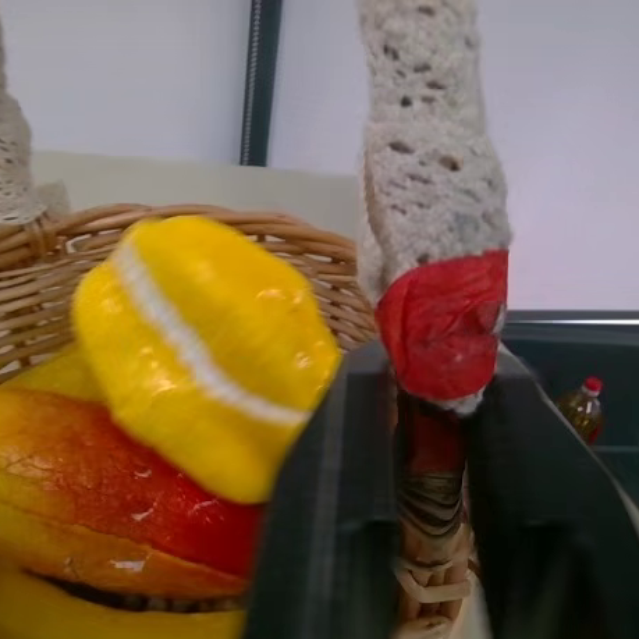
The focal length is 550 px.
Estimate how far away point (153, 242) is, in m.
0.159
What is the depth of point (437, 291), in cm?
6.4
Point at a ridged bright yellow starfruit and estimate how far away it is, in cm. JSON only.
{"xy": [201, 348], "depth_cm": 14.9}
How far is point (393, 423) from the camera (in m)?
0.063
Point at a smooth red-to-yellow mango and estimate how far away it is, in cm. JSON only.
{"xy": [63, 480], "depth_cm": 14.5}
